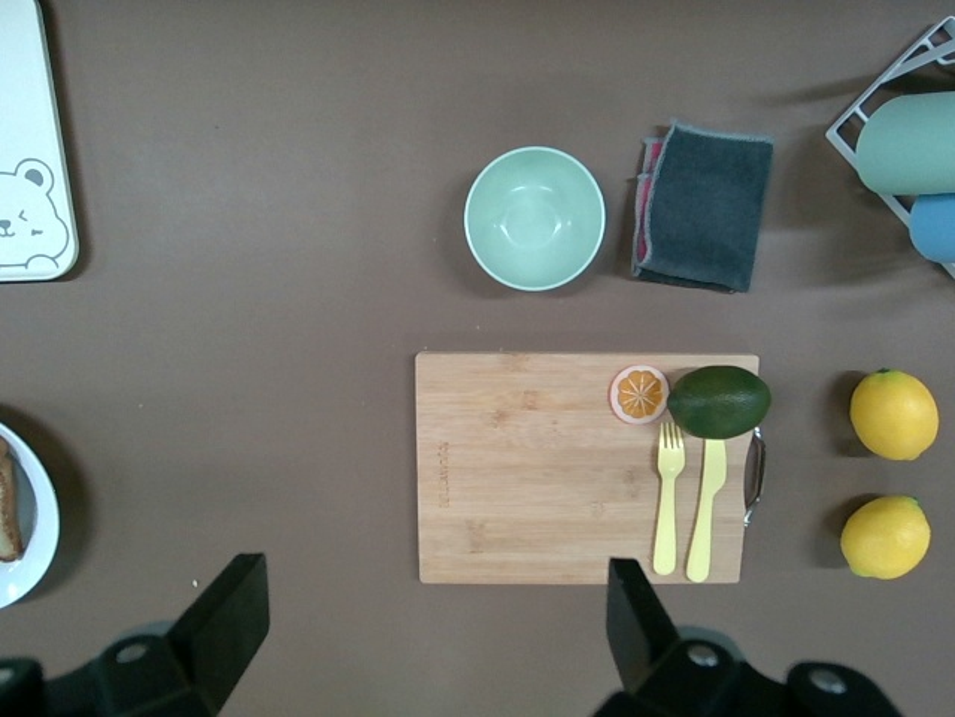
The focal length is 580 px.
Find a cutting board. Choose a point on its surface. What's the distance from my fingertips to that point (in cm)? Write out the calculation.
Where the fingertips would meet: pixel (443, 571), depth ≈ 16.4 cm
Cutting board: pixel (539, 486), depth ≈ 57.7 cm
Ahead = object depth - fingertip depth = 57.7 - 16.4 = 41.3 cm
Right of the fingertips ≈ 6.9 cm
Down from the fingertips ≈ 6.5 cm
Distance = sqrt(ahead^2 + right^2 + down^2) = sqrt(41.3^2 + 6.9^2 + 6.5^2) = 42.4 cm
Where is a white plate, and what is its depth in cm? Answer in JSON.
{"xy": [38, 511], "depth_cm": 57.2}
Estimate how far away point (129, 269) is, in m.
0.558
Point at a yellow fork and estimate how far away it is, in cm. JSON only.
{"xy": [672, 459], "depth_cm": 56.1}
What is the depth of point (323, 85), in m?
0.530
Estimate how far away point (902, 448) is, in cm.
52.7
